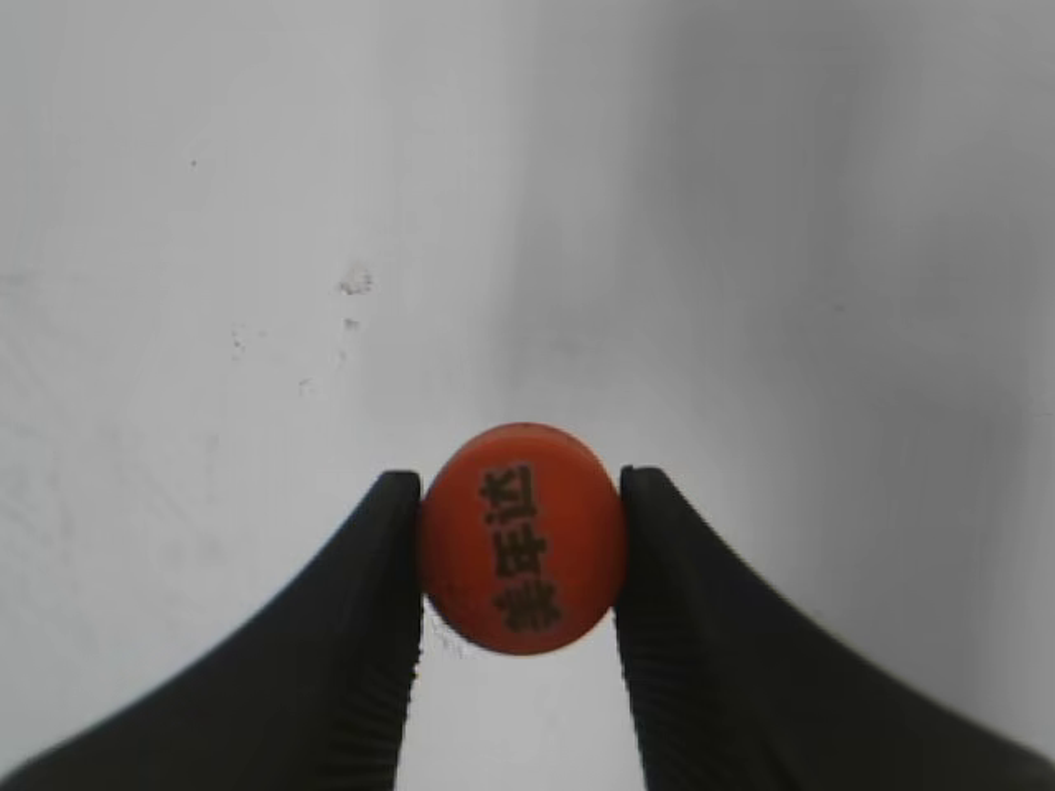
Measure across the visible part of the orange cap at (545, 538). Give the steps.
Physical size ~ 2.7 cm
Edge pixels: (419, 538), (625, 538)
Size in pixels = 625 - 419 = 206 px
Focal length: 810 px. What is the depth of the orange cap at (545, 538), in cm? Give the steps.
Distance = focal length * physical size / size in pixels = 810 * 2.7 / 206 = 10.6 cm
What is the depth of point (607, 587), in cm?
10.5
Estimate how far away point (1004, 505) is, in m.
0.166
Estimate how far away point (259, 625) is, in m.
0.079
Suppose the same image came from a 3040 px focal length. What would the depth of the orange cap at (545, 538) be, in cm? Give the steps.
Distance = focal length * physical size / size in pixels = 3040 * 2.7 / 206 = 39.8 cm
